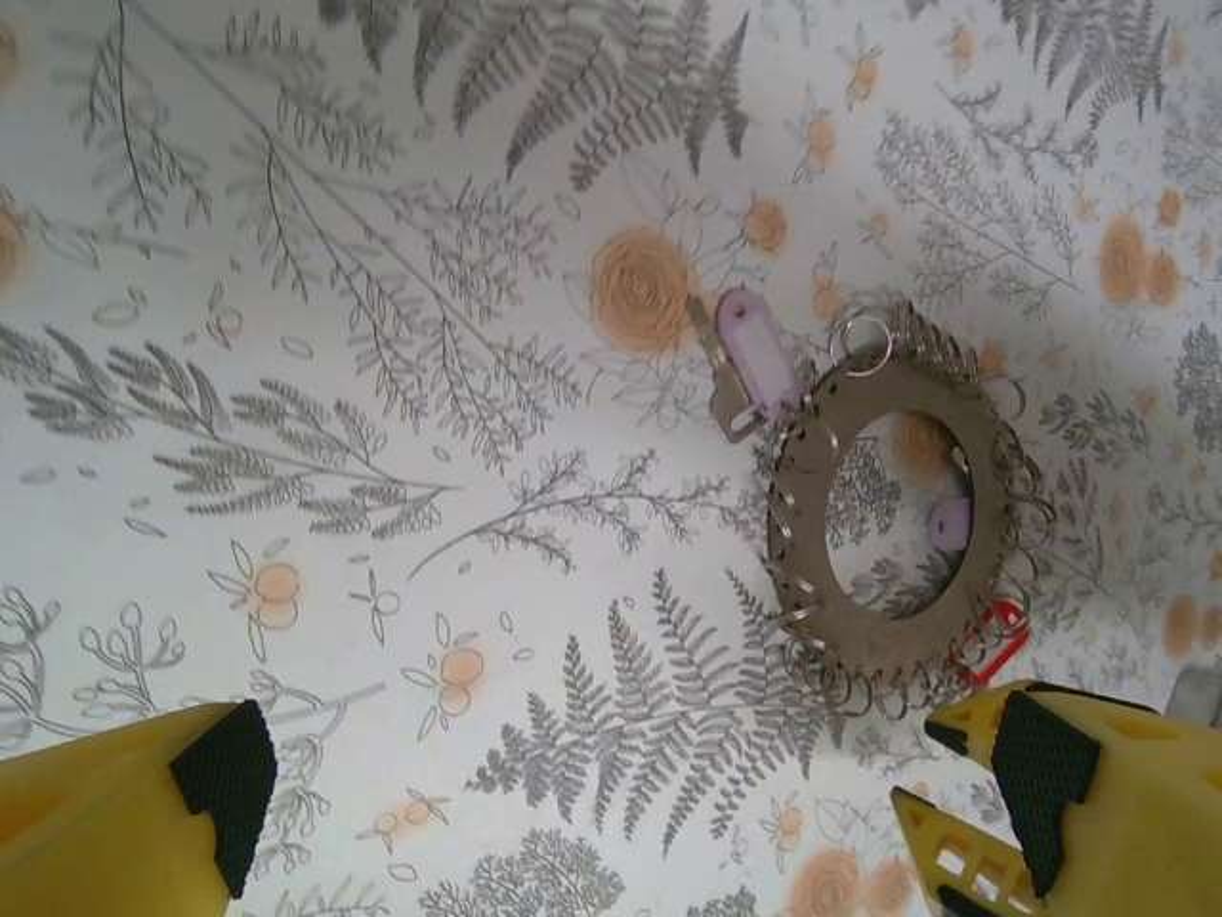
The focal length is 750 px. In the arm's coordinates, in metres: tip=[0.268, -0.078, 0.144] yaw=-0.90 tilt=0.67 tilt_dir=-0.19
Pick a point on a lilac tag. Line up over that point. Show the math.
Lilac tag: pixel (749, 333)
Spot straight below the gripper: (388, 572)
Error right in the picture ≈ 0.124 m
Error up in the picture ≈ 0.071 m
Picture right, in the arm's axes = (cos(yaw), sin(yaw)) = (cos(-0.90), sin(-0.90)) = (0.622, -0.783)
Picture up, in the arm's axes = (-sin(yaw), cos(yaw)) = (0.783, 0.622)
Move = error right × picture right + error up × picture up = 0.124 × (0.622, -0.783) + 0.071 × (0.783, 0.622) = (0.133, -0.053) m
Goal = tip + move = (0.268, -0.078) + (0.133, -0.053) = (0.401, -0.131) m
Length of the move = √(0.133² + (-0.053)²) = 0.143 m
Lined up to begin with (within 0.02 m)? 0.143 ≥ 0.02, so no
